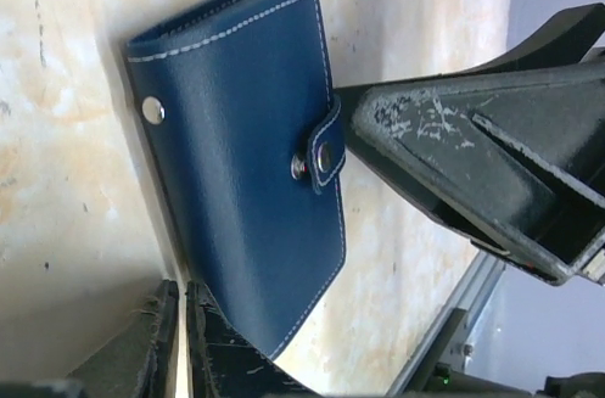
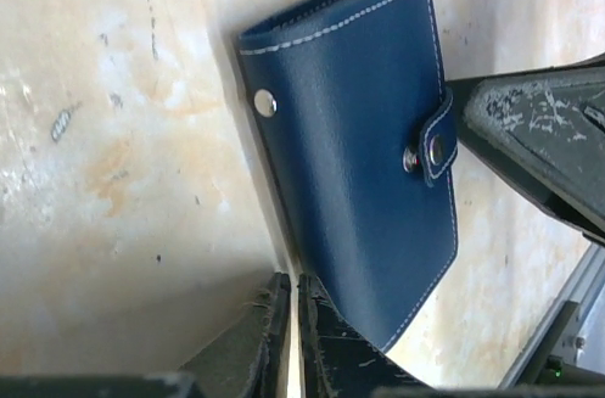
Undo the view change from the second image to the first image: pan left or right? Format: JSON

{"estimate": "left"}

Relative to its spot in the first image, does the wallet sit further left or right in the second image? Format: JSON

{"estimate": "right"}

